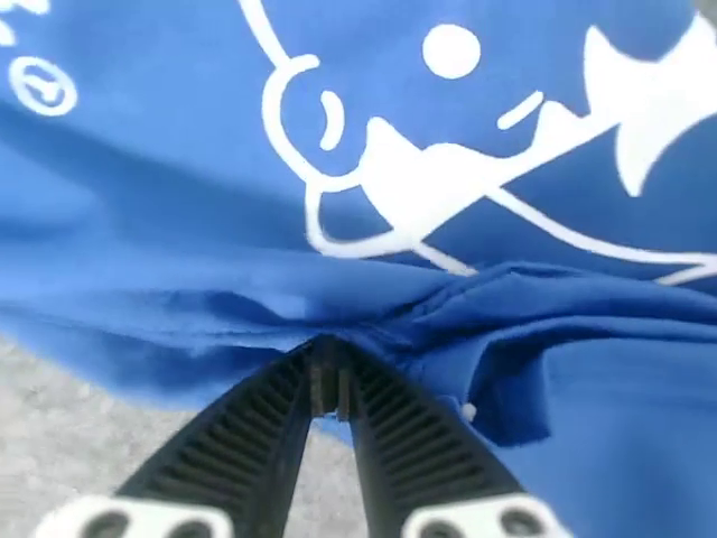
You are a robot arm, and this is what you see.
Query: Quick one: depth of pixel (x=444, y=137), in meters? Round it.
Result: Roughly 0.11m
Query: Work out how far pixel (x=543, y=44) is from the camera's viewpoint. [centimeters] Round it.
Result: Roughly 10cm
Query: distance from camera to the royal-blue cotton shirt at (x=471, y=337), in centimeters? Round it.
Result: Roughly 12cm
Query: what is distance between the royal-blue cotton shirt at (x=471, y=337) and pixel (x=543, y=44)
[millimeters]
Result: Roughly 67mm
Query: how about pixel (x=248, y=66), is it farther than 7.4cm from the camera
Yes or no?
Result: Yes
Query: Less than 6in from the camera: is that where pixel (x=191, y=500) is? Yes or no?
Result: Yes
